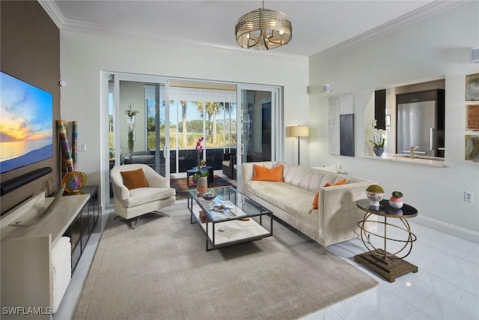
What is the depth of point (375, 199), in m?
2.453
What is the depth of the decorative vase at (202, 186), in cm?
373.0
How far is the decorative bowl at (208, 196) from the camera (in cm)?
344.3
